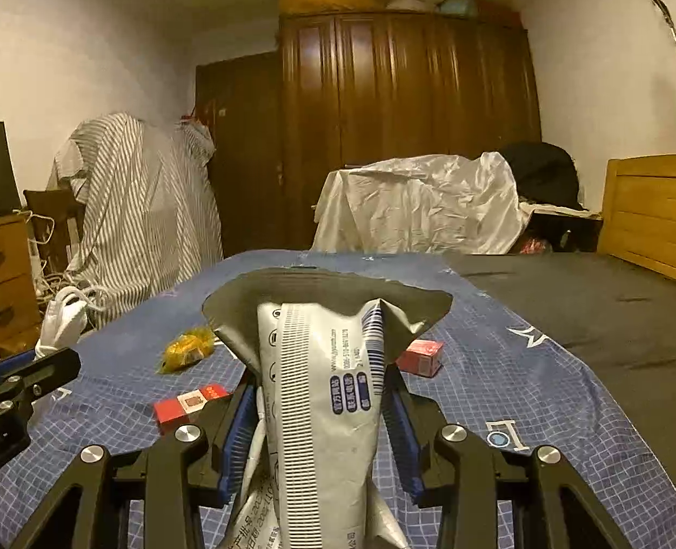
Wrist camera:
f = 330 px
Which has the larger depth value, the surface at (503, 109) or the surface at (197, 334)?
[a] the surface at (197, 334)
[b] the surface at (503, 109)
[b] the surface at (503, 109)
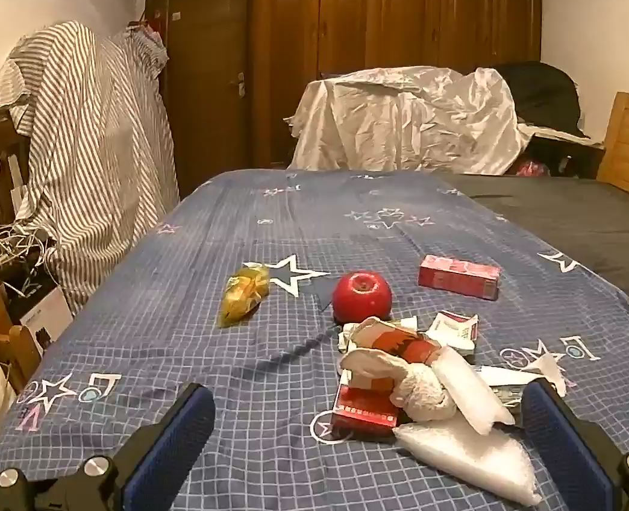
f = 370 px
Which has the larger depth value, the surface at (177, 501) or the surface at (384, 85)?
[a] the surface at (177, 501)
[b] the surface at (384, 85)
[b] the surface at (384, 85)
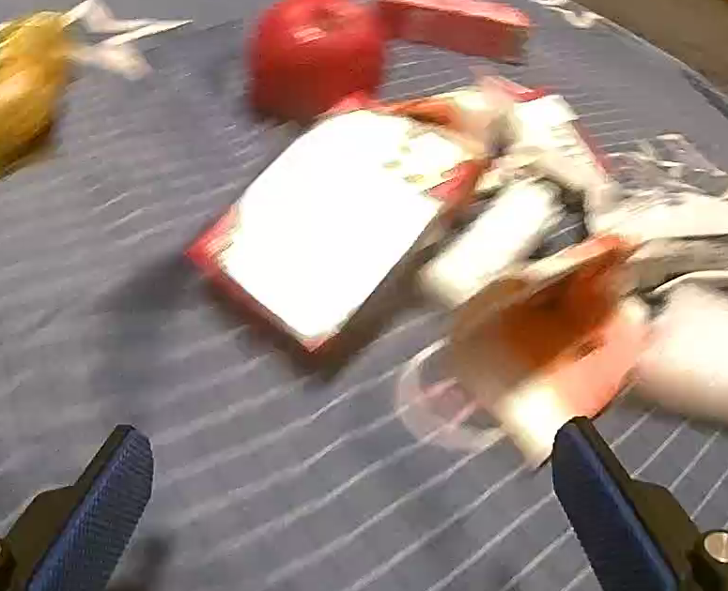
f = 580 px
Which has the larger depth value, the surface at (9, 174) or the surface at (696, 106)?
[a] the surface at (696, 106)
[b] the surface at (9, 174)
[a] the surface at (696, 106)
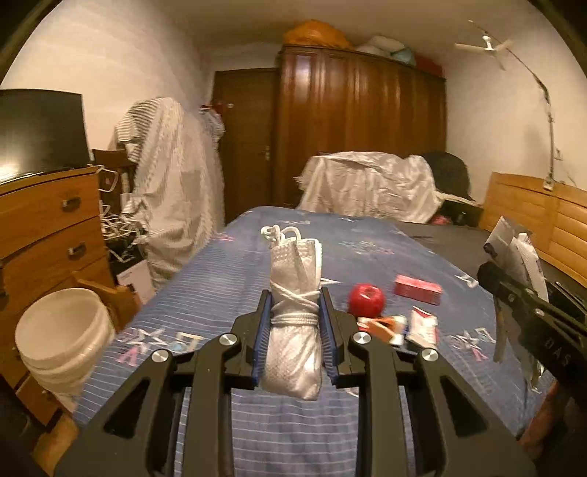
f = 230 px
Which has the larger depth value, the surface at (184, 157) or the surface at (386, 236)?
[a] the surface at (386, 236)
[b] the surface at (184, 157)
[b] the surface at (184, 157)
